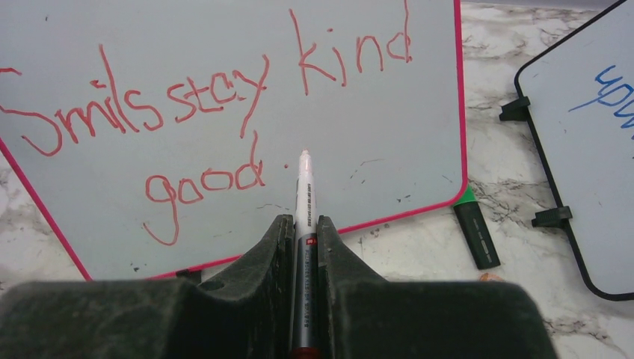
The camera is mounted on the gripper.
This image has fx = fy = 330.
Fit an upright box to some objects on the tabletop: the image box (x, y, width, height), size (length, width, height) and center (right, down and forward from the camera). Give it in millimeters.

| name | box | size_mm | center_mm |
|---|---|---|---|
| black and green marker | [453, 185, 47, 85] | [85, 26, 18] | [172, 55, 353] |

